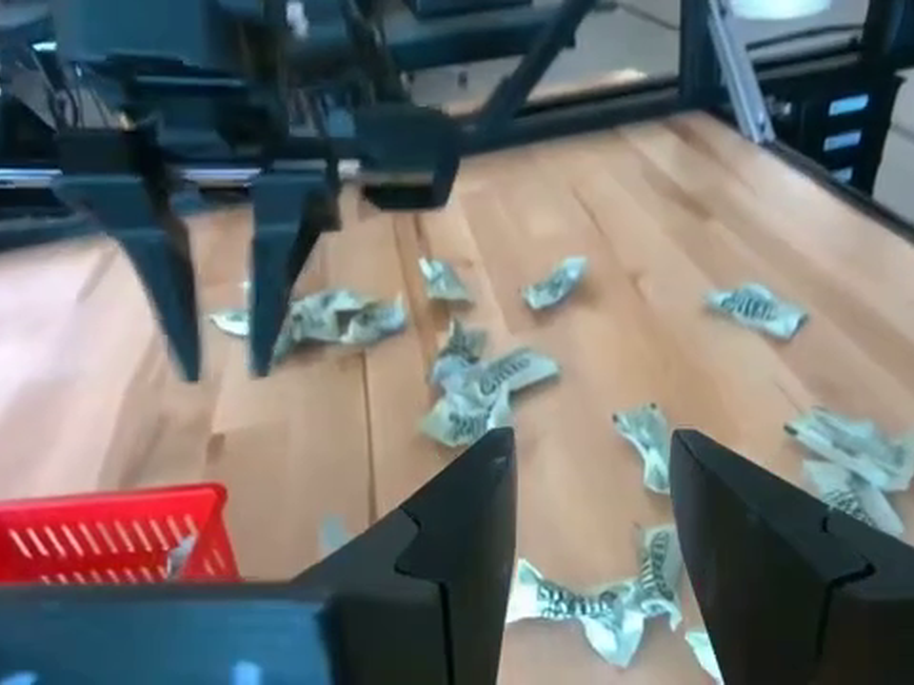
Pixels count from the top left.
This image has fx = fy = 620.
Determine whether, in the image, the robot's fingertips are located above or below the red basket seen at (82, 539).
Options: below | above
above
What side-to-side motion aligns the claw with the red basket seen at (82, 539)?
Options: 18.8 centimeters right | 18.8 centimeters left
18.8 centimeters left
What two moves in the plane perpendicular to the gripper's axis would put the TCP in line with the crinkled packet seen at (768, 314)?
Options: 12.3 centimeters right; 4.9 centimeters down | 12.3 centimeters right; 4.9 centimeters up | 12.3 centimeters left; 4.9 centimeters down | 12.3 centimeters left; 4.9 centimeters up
12.3 centimeters right; 4.9 centimeters down
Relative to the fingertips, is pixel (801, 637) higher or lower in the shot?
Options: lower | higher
lower
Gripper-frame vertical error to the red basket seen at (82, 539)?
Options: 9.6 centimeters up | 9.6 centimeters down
9.6 centimeters down
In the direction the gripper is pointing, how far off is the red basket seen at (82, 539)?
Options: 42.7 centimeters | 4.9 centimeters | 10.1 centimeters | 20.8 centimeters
10.1 centimeters
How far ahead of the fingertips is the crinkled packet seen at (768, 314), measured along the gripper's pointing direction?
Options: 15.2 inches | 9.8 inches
9.8 inches
